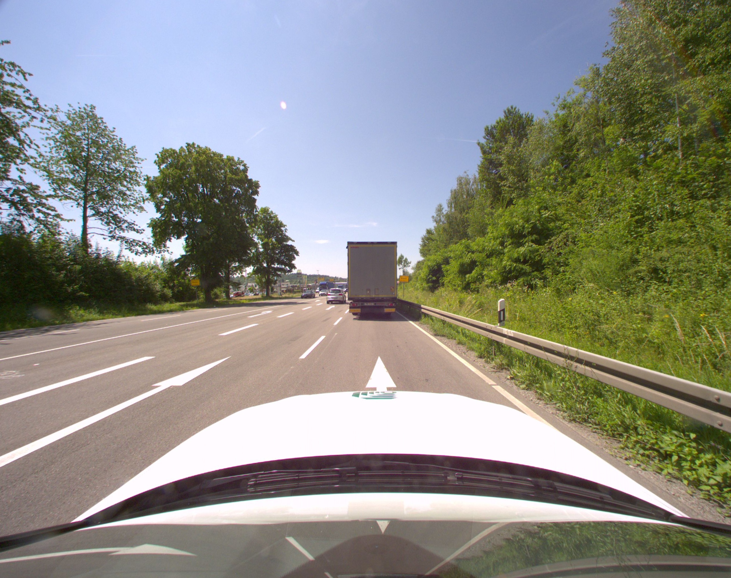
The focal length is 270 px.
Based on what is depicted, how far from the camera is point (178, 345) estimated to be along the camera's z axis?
766 centimetres

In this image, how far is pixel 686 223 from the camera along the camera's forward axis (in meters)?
7.32

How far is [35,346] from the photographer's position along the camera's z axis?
7896 mm

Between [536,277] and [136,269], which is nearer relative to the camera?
[536,277]

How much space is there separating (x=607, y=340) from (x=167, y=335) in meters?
12.8

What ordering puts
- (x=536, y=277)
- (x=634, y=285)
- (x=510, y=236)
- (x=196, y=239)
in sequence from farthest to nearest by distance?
(x=196, y=239) → (x=510, y=236) → (x=536, y=277) → (x=634, y=285)

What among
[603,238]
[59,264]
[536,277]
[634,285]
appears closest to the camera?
[634,285]

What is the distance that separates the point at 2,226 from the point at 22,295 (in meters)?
4.22

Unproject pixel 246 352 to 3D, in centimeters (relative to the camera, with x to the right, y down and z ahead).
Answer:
(-308, 159, 678)

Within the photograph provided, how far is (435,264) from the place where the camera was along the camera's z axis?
90.4 feet

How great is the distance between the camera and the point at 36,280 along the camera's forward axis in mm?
17310

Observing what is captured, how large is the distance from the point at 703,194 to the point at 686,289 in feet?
22.4

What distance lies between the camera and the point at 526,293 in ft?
34.8

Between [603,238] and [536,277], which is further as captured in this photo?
[536,277]

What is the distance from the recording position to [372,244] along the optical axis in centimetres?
1401

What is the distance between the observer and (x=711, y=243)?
20.4 ft

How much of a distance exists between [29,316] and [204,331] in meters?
14.2

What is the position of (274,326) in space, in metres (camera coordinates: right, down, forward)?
(-4.01, 1.63, 11.42)

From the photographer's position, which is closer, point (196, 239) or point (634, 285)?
point (634, 285)

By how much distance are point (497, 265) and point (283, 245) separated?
47.8 meters

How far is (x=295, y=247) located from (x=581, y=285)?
2085 inches

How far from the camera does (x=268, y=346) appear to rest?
24.9 feet

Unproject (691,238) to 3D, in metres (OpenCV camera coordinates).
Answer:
(8.35, -1.26, 7.11)
